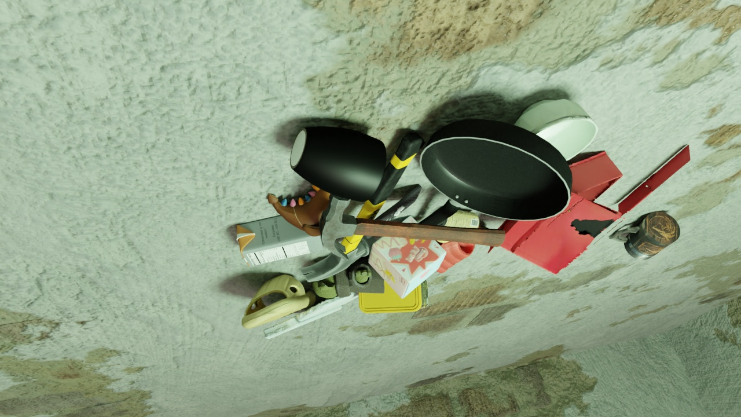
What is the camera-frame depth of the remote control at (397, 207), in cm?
83.1
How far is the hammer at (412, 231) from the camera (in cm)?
78.7
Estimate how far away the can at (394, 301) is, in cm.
112.6
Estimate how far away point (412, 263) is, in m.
0.895
